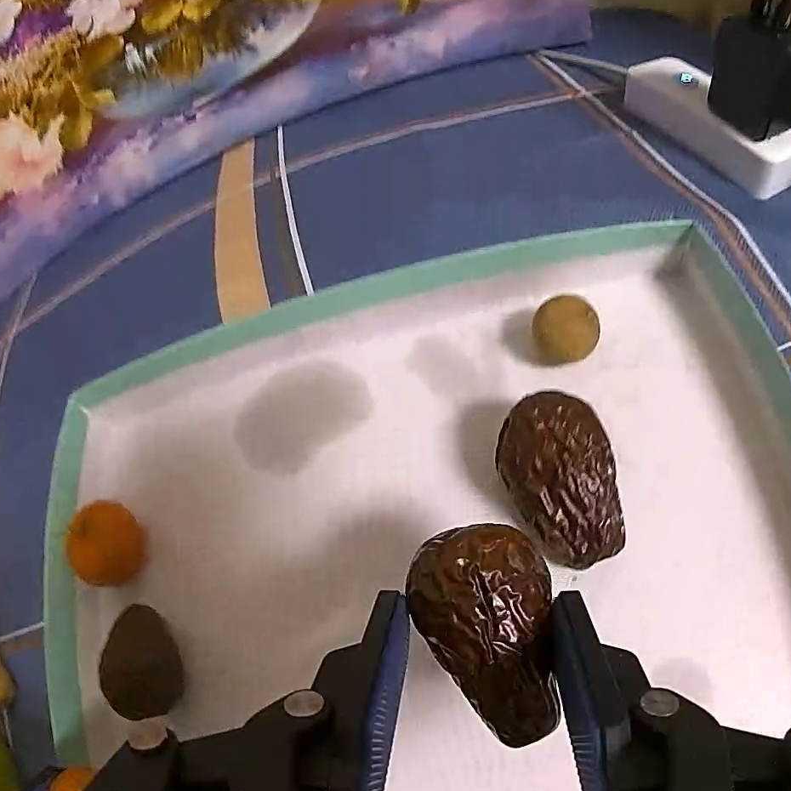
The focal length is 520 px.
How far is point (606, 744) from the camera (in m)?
0.070
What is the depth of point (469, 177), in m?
0.242
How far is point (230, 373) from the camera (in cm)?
20.9
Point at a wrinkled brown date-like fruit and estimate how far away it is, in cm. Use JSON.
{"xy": [487, 628], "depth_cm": 10.9}
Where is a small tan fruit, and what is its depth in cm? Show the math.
Pixel: (564, 328)
Endpoints: (559, 295), (572, 362)
Size in the image = sqrt((572 - 559)^2 + (362 - 295)^2) = 68 px
Real size ≈ 2.5 cm
Distance = focal length * real size / size in the image = 520 * 2.5 / 68 = 19.1 cm
